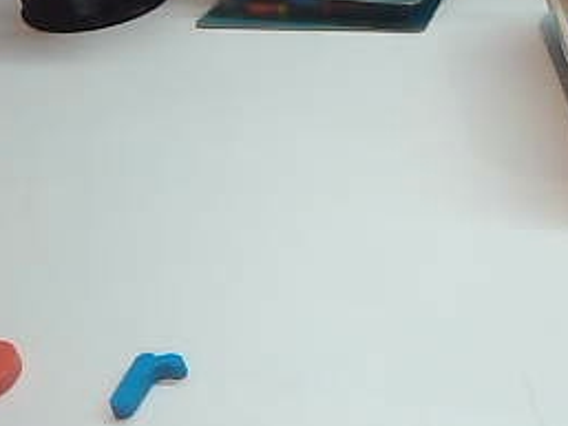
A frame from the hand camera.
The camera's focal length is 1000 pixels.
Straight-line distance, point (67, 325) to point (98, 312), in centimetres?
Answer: 1.1
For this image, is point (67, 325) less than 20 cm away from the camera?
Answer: No
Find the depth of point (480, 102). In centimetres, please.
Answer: 44.7
